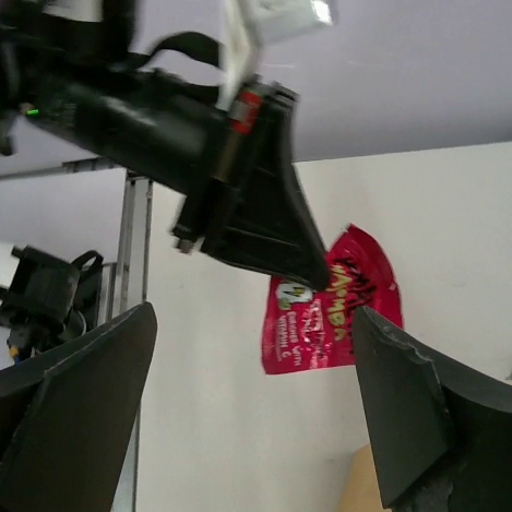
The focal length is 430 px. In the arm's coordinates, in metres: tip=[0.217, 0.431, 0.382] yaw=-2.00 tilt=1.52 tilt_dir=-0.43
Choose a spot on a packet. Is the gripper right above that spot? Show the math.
Packet: pixel (331, 307)
Going straight down, the gripper lands at: (269, 491)
Offset right in the image ~ 0.043 m
Offset up in the image ~ 0.065 m
Image right, in the arm's axes = (cos(yaw), sin(yaw)) = (cos(-2.00), sin(-2.00)) = (-0.416, -0.909)
Image up, in the arm's axes = (-sin(yaw), cos(yaw)) = (0.909, -0.416)
Move = offset right * image right + offset up * image up = 0.043 * (-0.416, -0.909) + 0.065 * (0.909, -0.416) = (0.041, -0.066) m
Goal = tip + move = (0.217, 0.431) + (0.041, -0.066) = (0.258, 0.365) m
Length of the move = sqrt(0.041**2 + (-0.066)**2) = 0.078 m
Lined up (within 0.02 m)? 0.078 >= 0.02, so no
